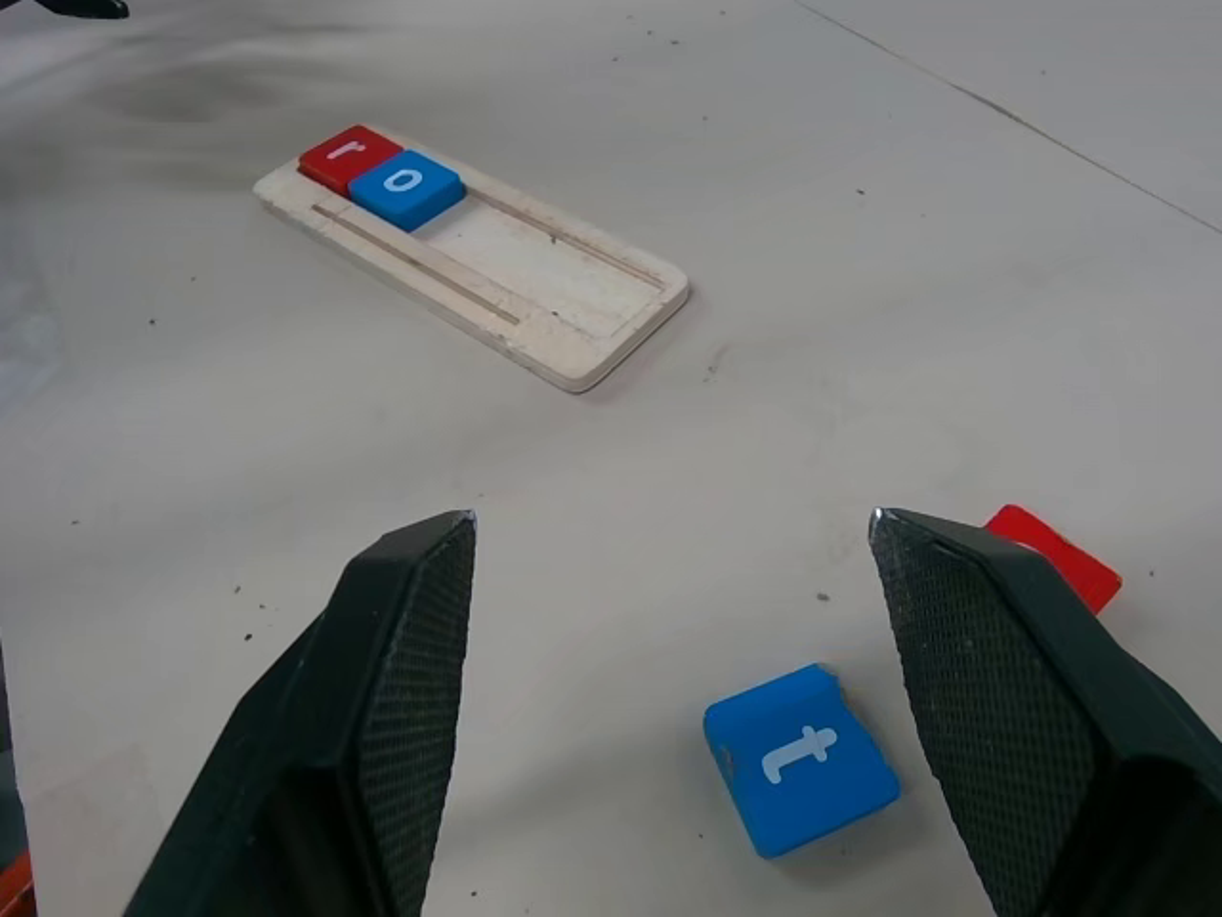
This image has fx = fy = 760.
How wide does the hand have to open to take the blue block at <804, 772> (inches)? approximately 1.2 inches
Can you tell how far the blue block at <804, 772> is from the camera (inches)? approximately 5.8 inches
